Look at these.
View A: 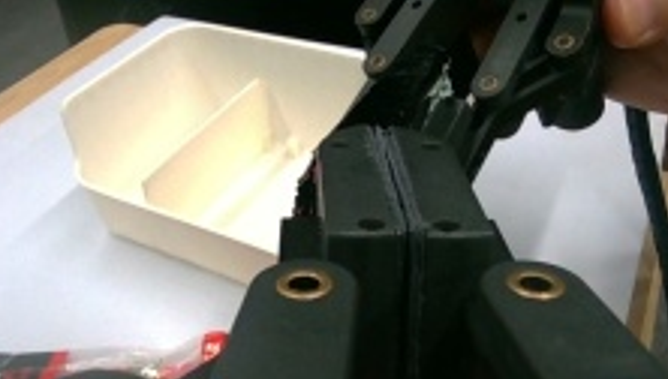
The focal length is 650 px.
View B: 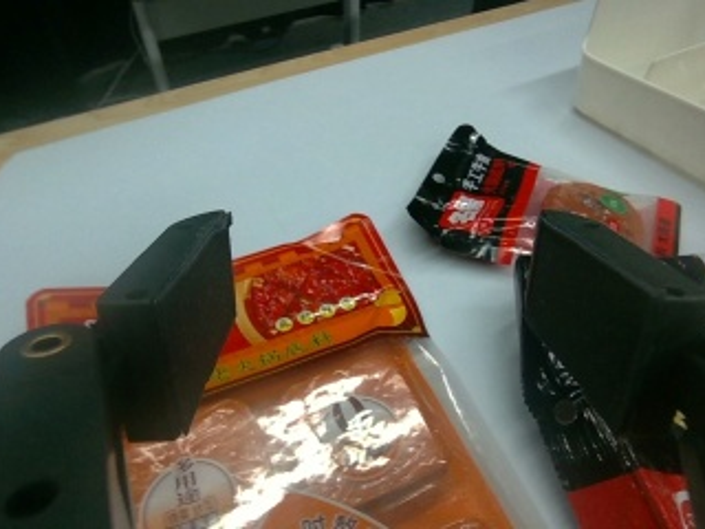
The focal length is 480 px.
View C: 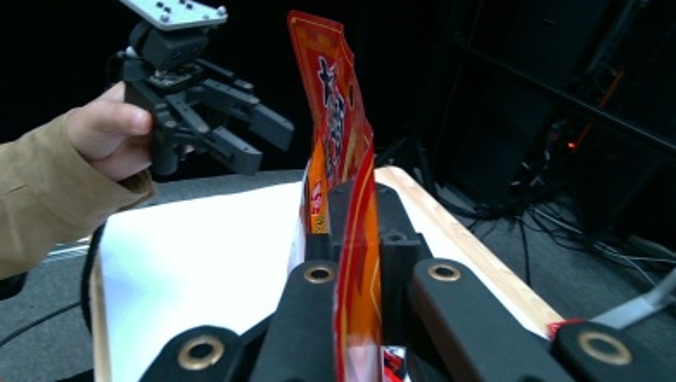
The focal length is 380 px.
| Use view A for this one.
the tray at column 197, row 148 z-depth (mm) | 419 |
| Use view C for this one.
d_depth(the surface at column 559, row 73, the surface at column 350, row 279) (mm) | 1314 |
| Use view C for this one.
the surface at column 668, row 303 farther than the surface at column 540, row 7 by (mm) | 221 |
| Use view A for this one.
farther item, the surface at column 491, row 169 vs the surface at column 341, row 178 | surface at column 491, row 169 |
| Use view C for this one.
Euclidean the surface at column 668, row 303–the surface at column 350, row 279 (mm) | 2051 |
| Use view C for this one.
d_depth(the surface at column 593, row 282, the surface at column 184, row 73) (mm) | 1332 |
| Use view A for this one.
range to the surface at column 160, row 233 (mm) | 393 |
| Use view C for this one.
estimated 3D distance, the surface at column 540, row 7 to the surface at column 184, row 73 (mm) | 1455 |
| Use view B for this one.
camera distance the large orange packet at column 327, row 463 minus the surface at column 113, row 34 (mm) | -1615 |
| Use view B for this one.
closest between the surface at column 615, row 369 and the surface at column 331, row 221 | surface at column 615, row 369 |
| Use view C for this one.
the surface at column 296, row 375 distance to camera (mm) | 50 |
